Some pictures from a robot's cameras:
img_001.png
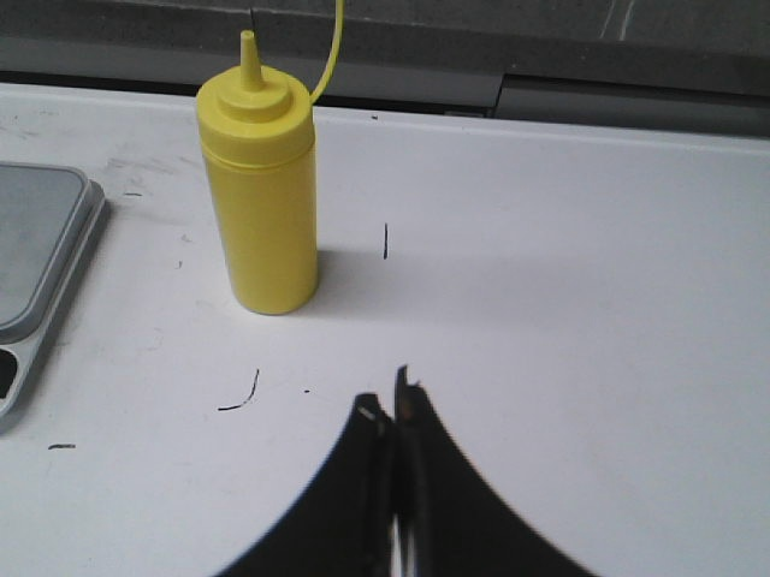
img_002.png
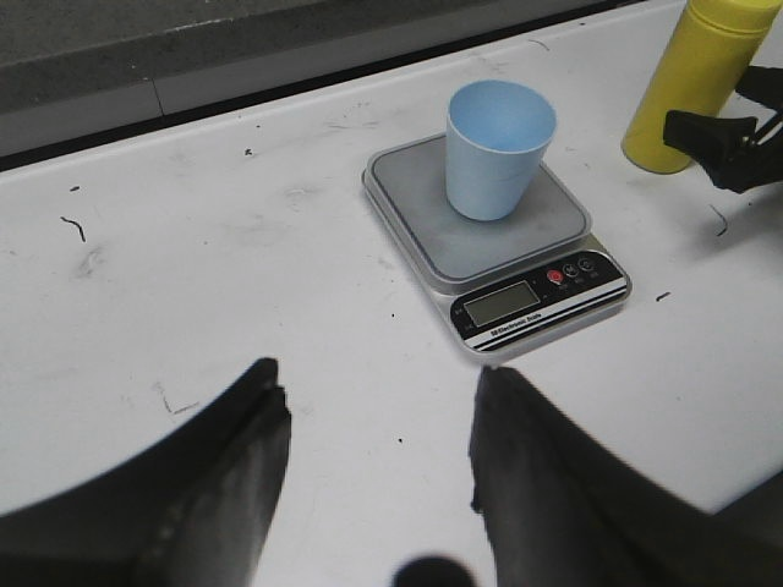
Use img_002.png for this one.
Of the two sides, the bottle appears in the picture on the right.
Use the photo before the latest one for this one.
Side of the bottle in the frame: left.
